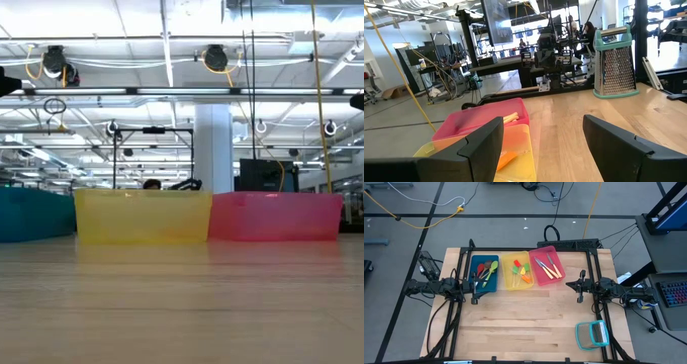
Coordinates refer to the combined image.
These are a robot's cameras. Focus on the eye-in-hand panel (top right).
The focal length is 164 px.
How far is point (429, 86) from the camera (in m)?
4.89
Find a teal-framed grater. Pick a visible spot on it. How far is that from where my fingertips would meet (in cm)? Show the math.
Where the fingertips would meet: at (541, 121), depth ≈ 11.0 cm
Teal-framed grater: at (614, 63), depth ≈ 58.1 cm
Ahead = object depth - fingertip depth = 58.1 - 11.0 = 47.1 cm
Right of the fingertips ≈ 30.5 cm
Down from the fingertips ≈ -12.1 cm
Straight-line distance = sqrt(ahead^2 + right^2 + down^2) = sqrt(47.1^2 + 30.5^2 + (-12.1)^2) = 57.4 cm
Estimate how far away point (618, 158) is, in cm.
7.1
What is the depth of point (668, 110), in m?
0.45
